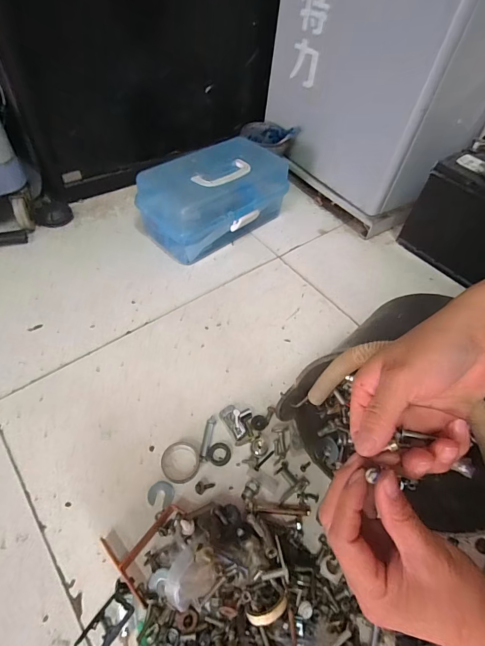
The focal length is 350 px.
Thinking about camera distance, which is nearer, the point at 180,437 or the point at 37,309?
the point at 180,437

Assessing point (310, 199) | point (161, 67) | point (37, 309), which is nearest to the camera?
point (37, 309)

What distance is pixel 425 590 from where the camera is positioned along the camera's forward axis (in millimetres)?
221

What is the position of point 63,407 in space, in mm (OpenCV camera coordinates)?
(-279, 132, 550)

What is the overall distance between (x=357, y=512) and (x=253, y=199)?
2.238 feet

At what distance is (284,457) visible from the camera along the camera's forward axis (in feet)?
1.727

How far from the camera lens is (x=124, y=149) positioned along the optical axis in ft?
2.997

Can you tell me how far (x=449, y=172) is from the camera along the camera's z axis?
0.720 metres

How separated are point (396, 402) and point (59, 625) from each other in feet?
1.481

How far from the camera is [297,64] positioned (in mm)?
838

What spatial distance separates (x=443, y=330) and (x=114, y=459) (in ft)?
1.509

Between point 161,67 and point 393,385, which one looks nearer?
point 393,385

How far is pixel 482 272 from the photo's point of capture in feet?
2.625

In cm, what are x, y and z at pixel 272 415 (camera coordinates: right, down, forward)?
(4.7, 14.7, 56.0)

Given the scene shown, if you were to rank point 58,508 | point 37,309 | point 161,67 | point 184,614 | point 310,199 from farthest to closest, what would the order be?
point 310,199 → point 161,67 → point 37,309 → point 58,508 → point 184,614

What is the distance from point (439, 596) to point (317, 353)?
18.00 inches

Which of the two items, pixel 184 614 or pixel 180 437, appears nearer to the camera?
pixel 184 614

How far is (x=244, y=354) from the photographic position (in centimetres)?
63.6

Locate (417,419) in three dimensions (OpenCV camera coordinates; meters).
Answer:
(0.139, 0.076, 0.279)

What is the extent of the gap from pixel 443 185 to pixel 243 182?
16.81 inches

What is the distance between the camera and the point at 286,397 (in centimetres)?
44.9

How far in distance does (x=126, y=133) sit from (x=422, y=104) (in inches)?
27.34

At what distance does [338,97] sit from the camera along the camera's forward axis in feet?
2.829
